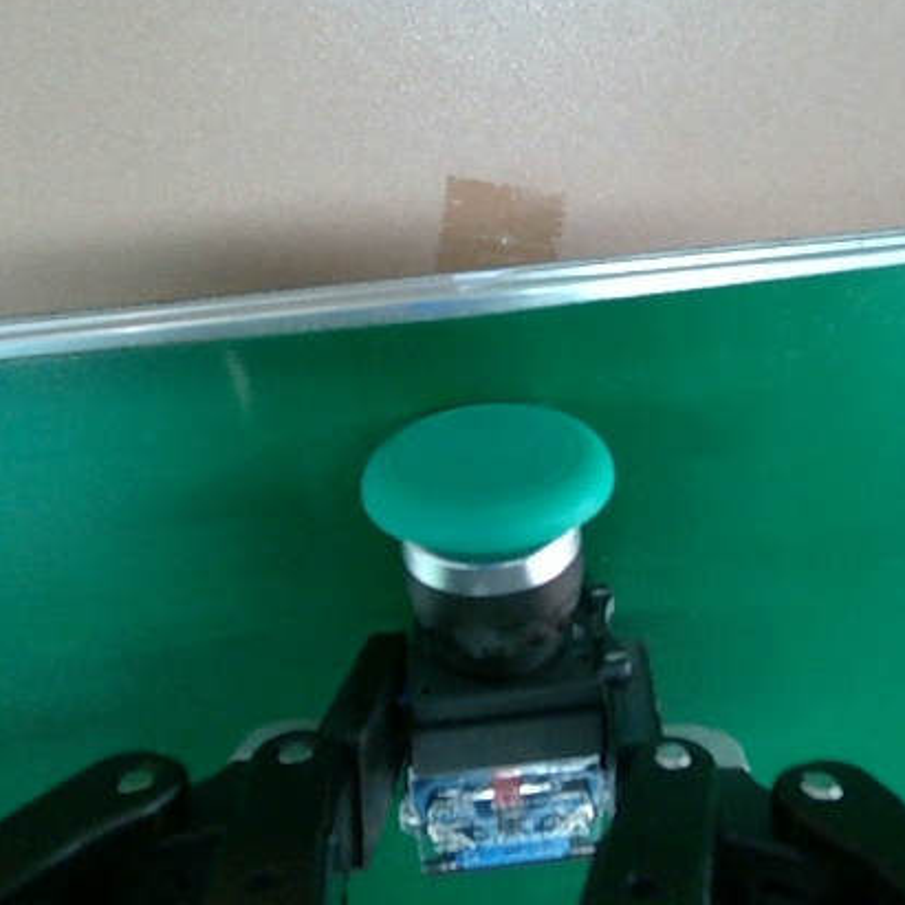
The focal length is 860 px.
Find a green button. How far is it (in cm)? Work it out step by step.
Location: (489, 481)
Edge pixels: (362, 482), (613, 482)
Size in pixels = 613 - 362 = 251 px
True size ≈ 3.9 cm
Depth = focal length × true size / size in pixels = 860 × 3.9 / 251 = 13.4 cm
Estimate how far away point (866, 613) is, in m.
0.172
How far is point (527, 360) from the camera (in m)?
0.149
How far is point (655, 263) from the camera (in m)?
0.154
